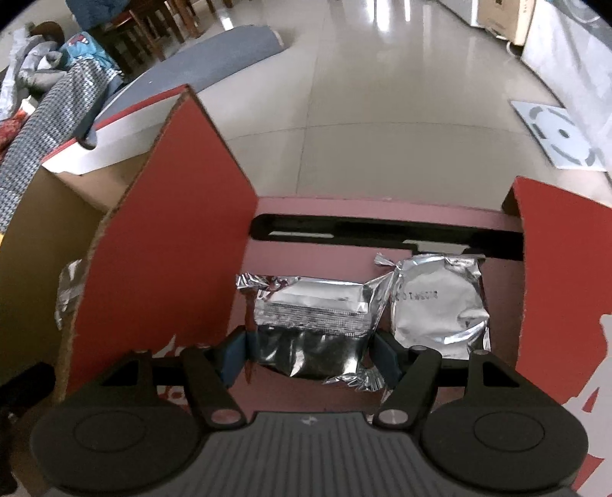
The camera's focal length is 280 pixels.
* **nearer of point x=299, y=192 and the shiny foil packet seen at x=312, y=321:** The shiny foil packet seen at x=312, y=321
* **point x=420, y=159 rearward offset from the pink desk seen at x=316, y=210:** 32.4 centimetres
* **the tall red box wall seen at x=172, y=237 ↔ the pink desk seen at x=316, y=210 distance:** 11.3 centimetres
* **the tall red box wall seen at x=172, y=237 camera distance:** 13.8 centimetres
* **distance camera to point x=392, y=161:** 55.2 centimetres
